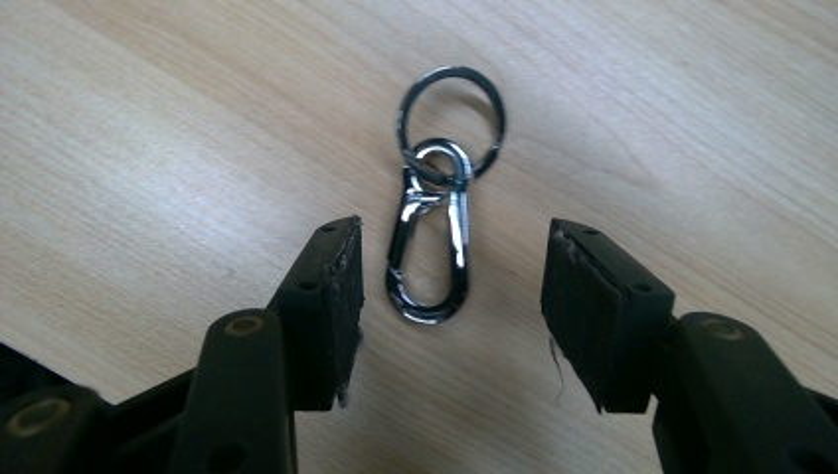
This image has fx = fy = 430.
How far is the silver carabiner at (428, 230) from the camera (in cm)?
11.9
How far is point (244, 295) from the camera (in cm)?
12.2
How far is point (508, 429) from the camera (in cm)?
12.4
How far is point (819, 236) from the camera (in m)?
0.12
